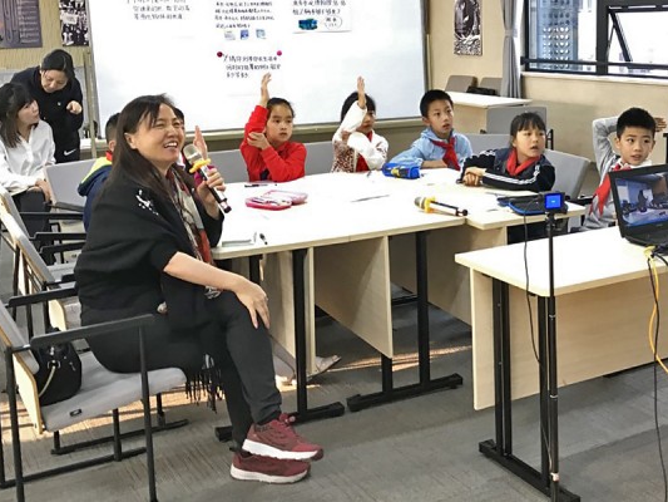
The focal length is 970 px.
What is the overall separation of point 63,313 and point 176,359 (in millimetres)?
578

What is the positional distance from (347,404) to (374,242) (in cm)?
61

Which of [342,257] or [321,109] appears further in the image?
[321,109]

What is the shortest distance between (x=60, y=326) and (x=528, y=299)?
1.54 m

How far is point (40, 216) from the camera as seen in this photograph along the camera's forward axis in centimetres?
447

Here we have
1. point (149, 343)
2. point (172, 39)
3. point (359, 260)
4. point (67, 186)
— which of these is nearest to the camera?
point (149, 343)

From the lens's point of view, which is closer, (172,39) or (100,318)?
(100,318)

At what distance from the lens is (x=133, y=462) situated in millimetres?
3124

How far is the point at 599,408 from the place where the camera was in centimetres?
344

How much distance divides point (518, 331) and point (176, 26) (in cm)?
361

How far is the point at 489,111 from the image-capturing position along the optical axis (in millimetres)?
7497

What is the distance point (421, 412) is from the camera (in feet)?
11.4

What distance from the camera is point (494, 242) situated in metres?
3.59

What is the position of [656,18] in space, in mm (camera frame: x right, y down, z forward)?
(2630, -1899, 7917)

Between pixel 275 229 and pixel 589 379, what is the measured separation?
1.24m

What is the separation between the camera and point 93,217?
9.35ft

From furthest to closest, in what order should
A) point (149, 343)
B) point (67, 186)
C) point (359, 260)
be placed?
point (67, 186), point (359, 260), point (149, 343)

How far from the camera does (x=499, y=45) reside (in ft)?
30.5

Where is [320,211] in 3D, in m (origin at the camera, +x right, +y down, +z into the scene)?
(-0.05, -0.15, 3.73)

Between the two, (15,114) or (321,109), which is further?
(321,109)

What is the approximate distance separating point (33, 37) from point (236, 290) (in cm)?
930

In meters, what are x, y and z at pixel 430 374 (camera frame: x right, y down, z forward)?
(0.38, 0.49, 3.82)

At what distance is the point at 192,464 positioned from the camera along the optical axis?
10.2 feet
